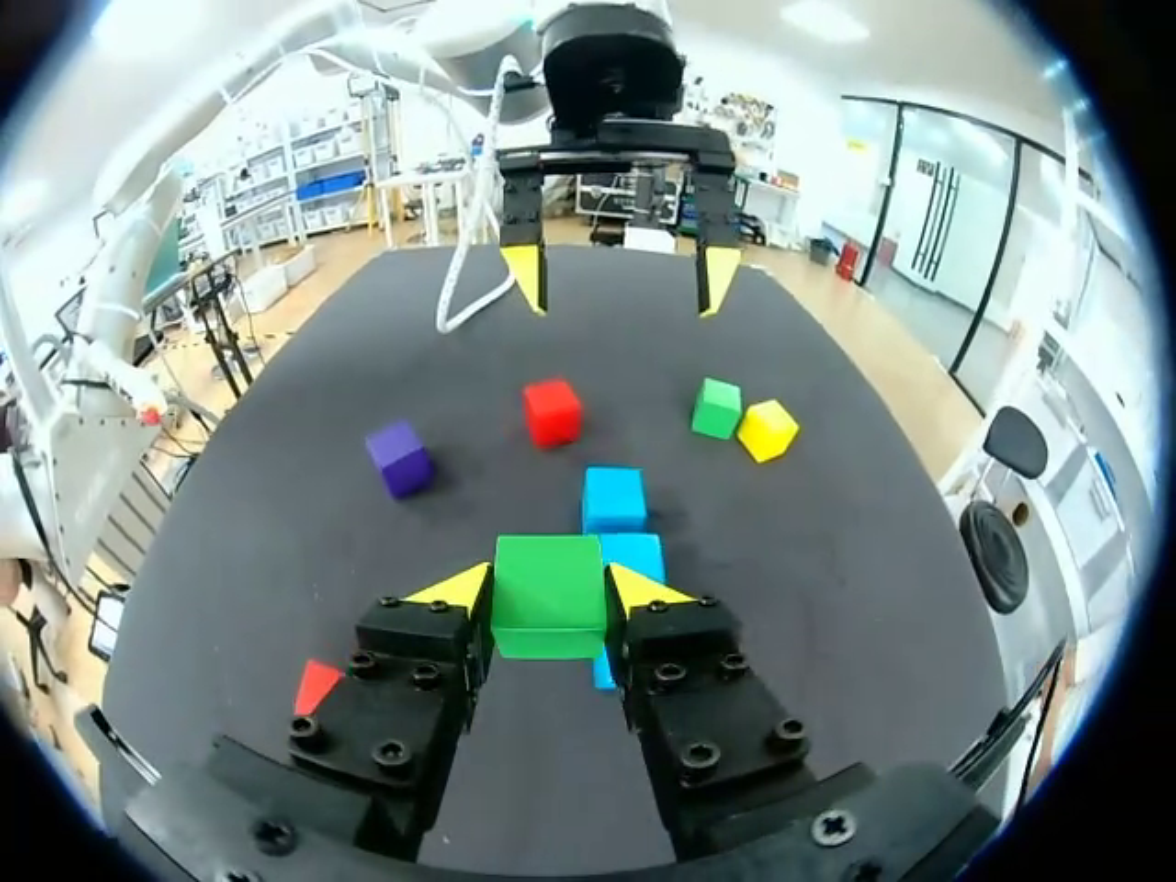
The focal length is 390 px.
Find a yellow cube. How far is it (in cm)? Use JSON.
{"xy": [768, 427], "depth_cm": 24.5}
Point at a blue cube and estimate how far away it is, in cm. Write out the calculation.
Position in the image: (614, 497)
Endpoints: (583, 500), (644, 500)
Size in pixels = 644 - 583 = 61 px
Real size: about 3.1 cm
Distance from the camera = focal length * real size / size in pixels = 390 * 3.1 / 61 = 19.8 cm
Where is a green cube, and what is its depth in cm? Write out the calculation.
Position in the image: (721, 399)
Endpoints: (711, 437), (725, 383)
Size in pixels = sqrt((725 - 711)^2 + (437 - 383)^2) = 56 px
Real size: about 4.1 cm
Distance from the camera = focal length * real size / size in pixels = 390 * 4.1 / 56 = 28.6 cm
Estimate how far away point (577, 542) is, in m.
0.105
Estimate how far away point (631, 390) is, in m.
0.311
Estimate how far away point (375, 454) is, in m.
0.210
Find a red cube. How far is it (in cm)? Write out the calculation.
Position in the image: (554, 408)
Endpoints: (545, 381), (561, 443)
Size in pixels = sqrt((561 - 545)^2 + (443 - 381)^2) = 64 px
Real size: about 4.3 cm
Distance from the camera = focal length * real size / size in pixels = 390 * 4.3 / 64 = 26.2 cm
